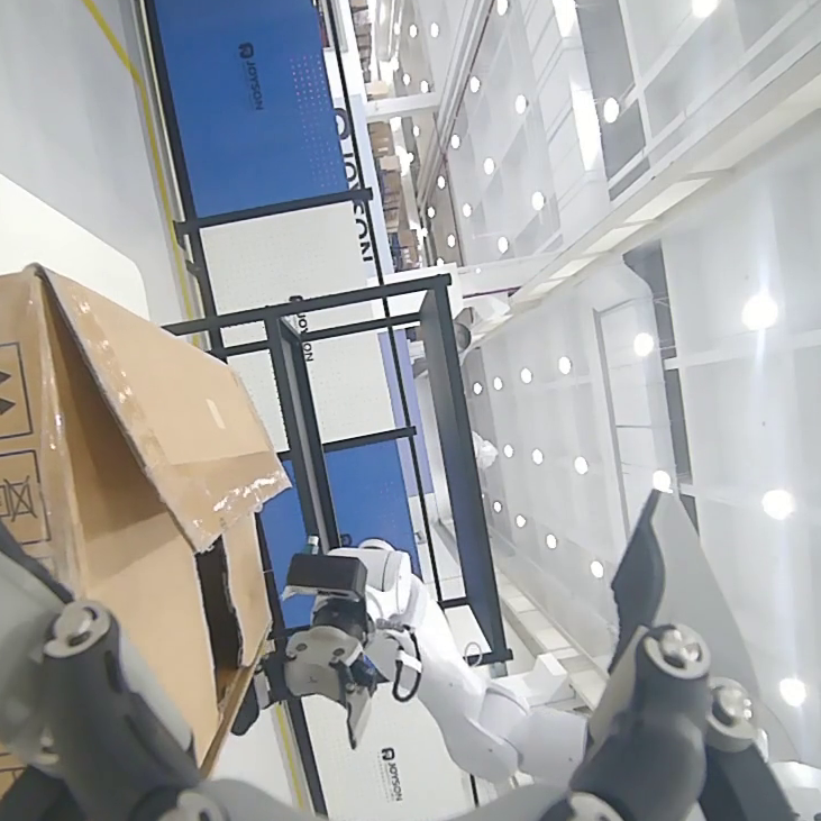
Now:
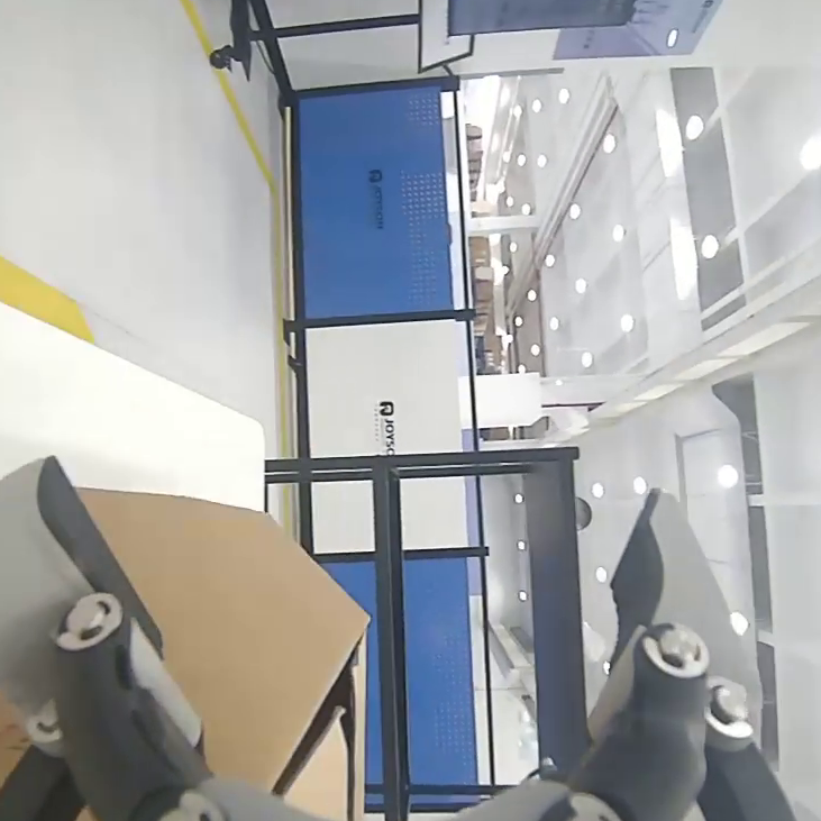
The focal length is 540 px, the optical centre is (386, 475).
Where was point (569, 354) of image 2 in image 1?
[485, 240]
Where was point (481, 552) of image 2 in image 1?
[408, 431]
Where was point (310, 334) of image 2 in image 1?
[205, 234]
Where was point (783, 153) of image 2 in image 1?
[675, 3]
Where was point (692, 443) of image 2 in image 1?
[609, 316]
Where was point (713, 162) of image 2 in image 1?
[608, 18]
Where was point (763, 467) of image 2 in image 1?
[675, 331]
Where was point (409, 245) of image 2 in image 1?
[299, 128]
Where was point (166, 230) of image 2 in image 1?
[28, 125]
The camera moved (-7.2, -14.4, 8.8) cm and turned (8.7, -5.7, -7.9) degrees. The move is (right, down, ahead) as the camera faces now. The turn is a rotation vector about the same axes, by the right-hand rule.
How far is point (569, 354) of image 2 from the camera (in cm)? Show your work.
Same point in image 1: (485, 240)
Lens distortion: small
With the camera's turn undone = (485, 240) rotated by (-8.7, 5.7, 7.9) degrees = (561, 346)
Shift in x = 561 − 569 = -8 px, too small to triangulate
Depth by eye ≈ 611.1 cm
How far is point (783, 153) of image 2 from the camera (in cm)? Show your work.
Same point in image 1: (675, 3)
Lens distortion: too large to triangulate
Depth by eye ≈ 408.3 cm
